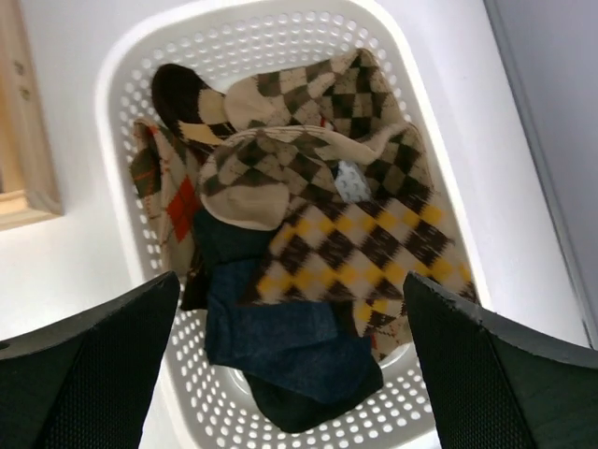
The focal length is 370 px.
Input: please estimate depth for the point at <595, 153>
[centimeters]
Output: 34.8 cm.
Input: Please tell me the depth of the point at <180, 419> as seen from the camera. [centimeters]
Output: 24.3 cm.
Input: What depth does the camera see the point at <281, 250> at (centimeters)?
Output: 28.1 cm.
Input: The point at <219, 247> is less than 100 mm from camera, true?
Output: No.
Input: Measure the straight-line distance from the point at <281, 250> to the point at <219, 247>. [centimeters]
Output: 4.9 cm.
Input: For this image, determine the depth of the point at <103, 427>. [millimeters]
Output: 92 mm.
